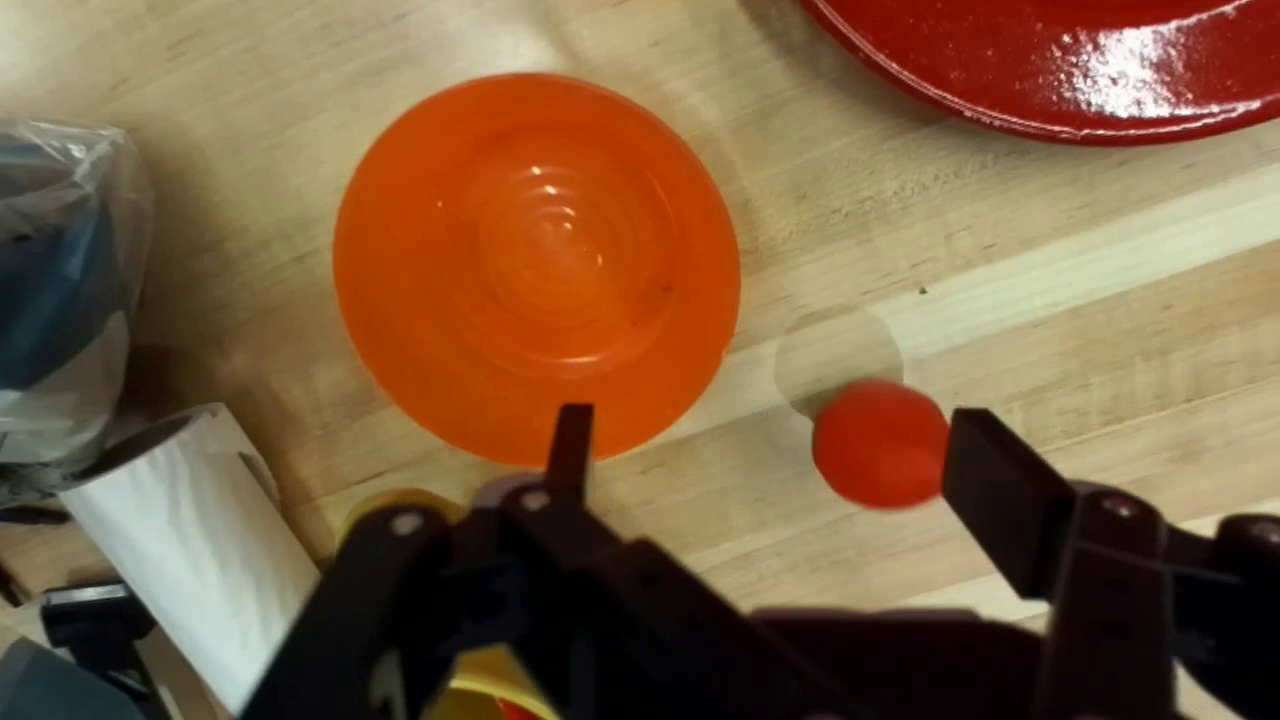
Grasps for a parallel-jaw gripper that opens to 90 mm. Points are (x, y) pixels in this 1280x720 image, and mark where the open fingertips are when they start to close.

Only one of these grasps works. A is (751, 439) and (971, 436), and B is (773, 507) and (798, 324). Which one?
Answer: A

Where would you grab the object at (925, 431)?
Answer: [[786, 464], [958, 383]]

